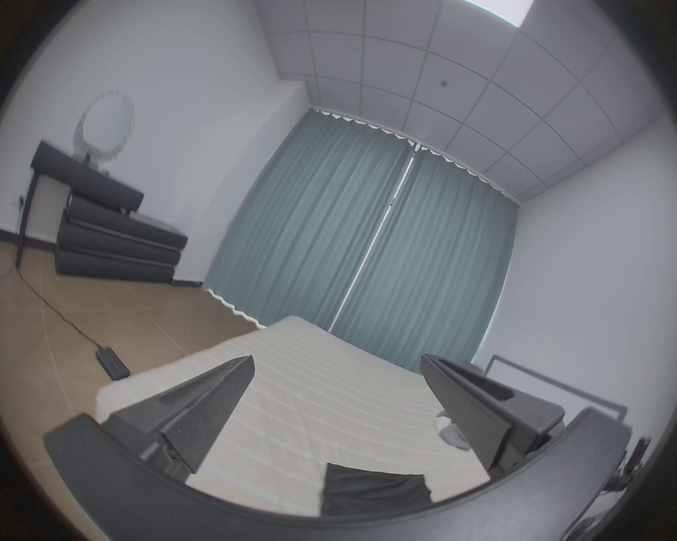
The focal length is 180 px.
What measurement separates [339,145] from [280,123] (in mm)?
812

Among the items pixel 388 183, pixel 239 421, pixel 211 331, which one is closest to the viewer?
pixel 239 421

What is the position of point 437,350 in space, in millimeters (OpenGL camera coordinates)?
(1077, -863, -1745)

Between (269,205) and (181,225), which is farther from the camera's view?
(269,205)

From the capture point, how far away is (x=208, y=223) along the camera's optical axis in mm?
1708

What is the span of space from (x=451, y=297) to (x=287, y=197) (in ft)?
7.16

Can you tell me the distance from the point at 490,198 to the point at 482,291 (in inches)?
48.32

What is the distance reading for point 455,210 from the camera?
1875 millimetres

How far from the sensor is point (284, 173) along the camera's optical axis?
2.06 meters

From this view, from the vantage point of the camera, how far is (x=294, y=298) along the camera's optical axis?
6.236ft

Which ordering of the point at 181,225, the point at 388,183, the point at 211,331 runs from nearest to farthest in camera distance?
the point at 211,331
the point at 181,225
the point at 388,183

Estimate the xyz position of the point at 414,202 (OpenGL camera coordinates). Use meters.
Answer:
(0.868, 0.778, -1.913)

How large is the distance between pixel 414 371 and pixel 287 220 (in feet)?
7.20

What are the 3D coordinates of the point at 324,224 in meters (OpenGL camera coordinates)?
(-0.144, 0.508, -1.957)

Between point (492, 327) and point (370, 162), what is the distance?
241.5cm

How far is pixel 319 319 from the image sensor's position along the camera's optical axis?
1.86 m

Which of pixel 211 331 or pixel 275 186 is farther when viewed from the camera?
pixel 275 186

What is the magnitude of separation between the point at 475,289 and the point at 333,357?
1.76m

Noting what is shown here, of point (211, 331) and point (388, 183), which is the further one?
point (388, 183)

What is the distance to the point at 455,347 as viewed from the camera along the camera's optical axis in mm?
1742

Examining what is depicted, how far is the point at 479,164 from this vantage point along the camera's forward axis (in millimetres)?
1729

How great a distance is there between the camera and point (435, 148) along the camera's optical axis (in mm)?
1924

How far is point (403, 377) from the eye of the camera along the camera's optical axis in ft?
4.08
